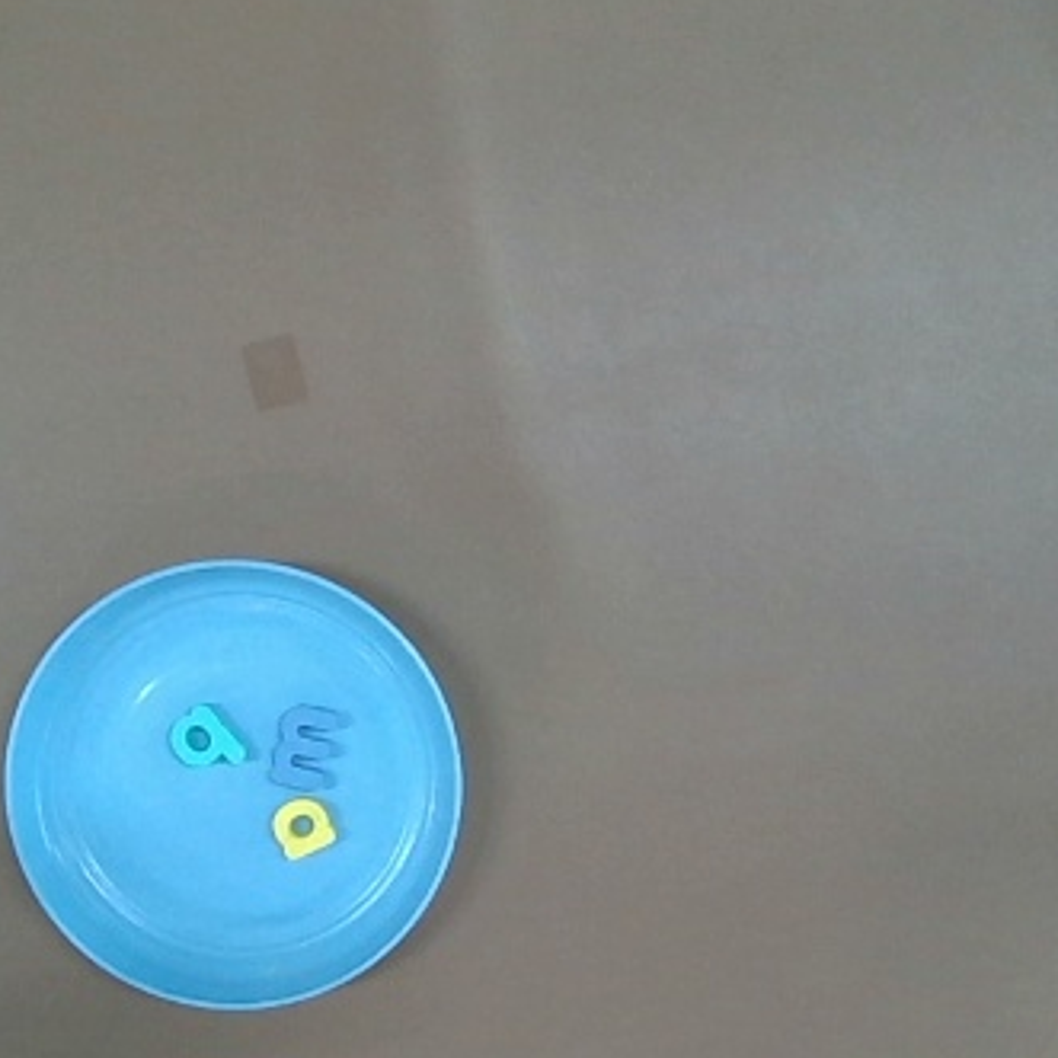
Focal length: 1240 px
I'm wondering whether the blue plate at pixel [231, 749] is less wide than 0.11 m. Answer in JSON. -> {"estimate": false}
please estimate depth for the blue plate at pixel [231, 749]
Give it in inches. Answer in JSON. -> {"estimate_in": 21.8}
